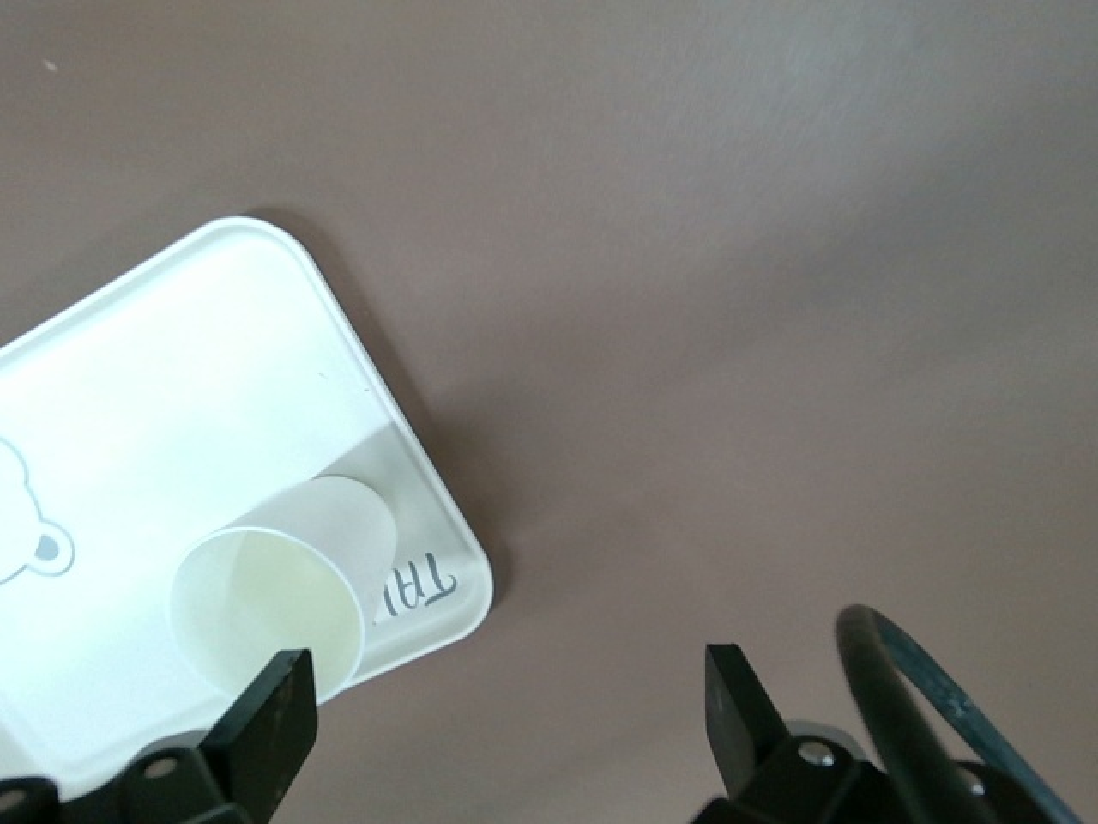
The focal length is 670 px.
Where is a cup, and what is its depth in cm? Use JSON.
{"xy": [230, 593], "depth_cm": 27.3}
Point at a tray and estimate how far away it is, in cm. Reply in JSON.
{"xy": [211, 381], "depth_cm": 30.6}
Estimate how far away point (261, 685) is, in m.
0.130
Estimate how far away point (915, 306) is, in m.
0.283
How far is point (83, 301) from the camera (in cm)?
28.8
